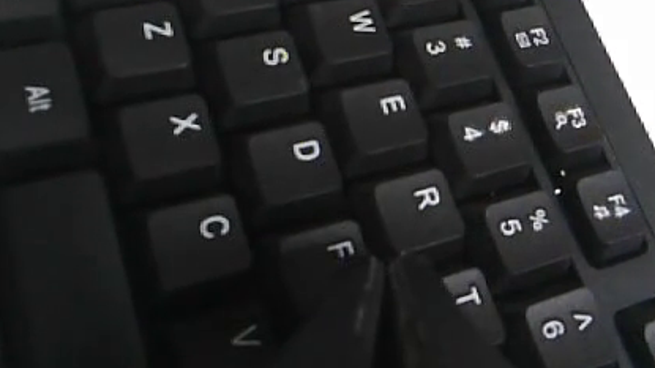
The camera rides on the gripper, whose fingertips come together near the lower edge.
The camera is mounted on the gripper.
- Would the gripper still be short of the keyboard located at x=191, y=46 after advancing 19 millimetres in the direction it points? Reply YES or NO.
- YES
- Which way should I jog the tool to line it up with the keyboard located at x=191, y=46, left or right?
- left
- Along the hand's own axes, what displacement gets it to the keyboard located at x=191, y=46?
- 34 millimetres left, 39 millimetres up and 37 millimetres forward
